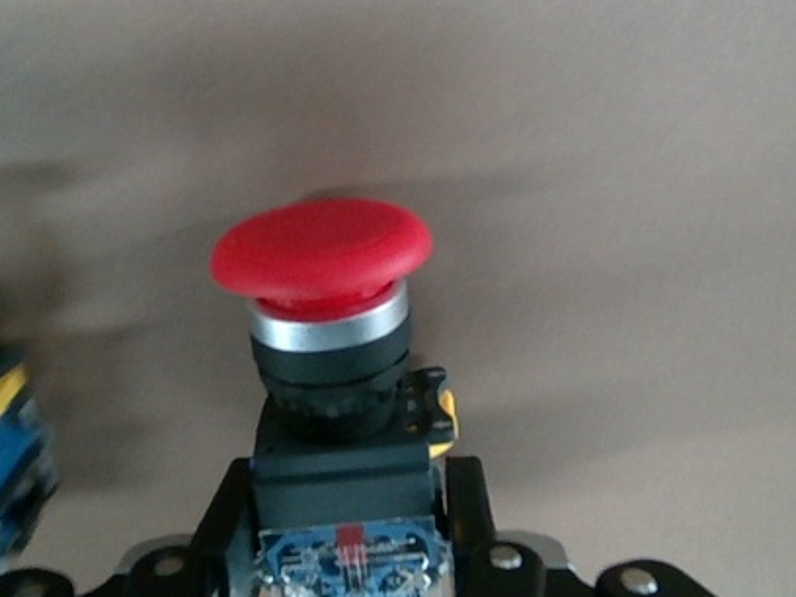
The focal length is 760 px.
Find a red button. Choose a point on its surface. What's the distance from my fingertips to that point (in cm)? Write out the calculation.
Where the fingertips would meet: at (354, 496), depth ~ 16.4 cm
Red button: at (318, 258), depth ~ 12.9 cm
Ahead = object depth - fingertip depth = 12.9 - 16.4 = -3.5 cm
Right of the fingertips ~ -0.4 cm
Down from the fingertips ~ -5.3 cm
Distance = sqrt(ahead**2 + right**2 + down**2) = sqrt((-3.5)**2 + (-0.4)**2 + (-5.3)**2) = 6.4 cm
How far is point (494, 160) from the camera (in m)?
0.154
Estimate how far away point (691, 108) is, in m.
0.152
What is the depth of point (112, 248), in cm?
15.6
